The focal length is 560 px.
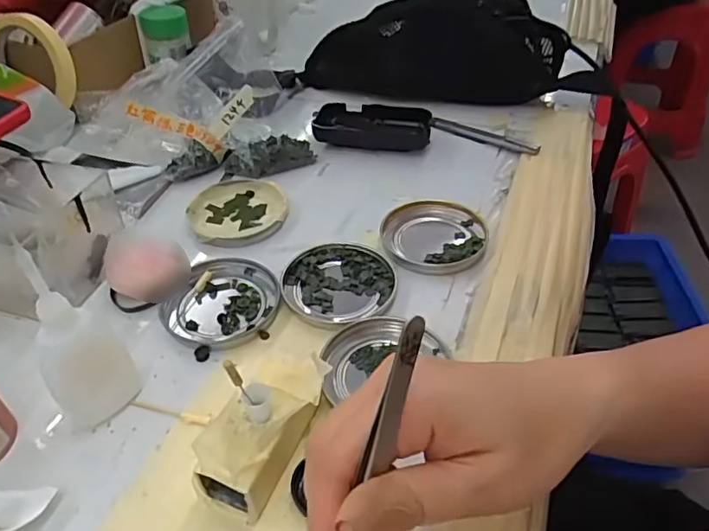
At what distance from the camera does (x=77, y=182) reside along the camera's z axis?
407 millimetres

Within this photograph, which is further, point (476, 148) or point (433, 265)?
point (476, 148)

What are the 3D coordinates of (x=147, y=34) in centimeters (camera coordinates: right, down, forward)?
(-22.6, -25.3, 60.4)

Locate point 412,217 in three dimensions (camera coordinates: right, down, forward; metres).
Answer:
(0.047, -0.039, 0.453)

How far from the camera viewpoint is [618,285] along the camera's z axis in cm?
111.1

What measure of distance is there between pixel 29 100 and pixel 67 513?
37.8 centimetres

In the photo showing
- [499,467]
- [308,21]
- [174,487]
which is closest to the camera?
[499,467]

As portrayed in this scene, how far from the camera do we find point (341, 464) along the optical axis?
206mm

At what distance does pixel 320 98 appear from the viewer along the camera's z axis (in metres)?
0.619

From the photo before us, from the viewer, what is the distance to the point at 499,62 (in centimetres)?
60.3

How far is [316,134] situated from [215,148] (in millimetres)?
95

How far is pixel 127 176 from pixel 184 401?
25.6 centimetres

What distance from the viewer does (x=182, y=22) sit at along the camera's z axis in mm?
606

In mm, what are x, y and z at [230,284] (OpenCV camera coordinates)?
(-89, 13, 399)

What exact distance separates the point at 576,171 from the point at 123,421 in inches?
16.34

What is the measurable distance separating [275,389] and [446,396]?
0.365 ft

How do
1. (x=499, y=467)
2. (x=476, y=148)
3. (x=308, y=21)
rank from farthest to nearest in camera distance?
(x=308, y=21) > (x=476, y=148) > (x=499, y=467)

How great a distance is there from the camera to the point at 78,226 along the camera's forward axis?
0.369 meters

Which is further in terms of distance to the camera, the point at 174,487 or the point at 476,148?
the point at 476,148

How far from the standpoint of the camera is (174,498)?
0.927 ft

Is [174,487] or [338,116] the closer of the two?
[174,487]

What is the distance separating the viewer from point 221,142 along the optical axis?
489mm

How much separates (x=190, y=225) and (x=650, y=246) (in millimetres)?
1000
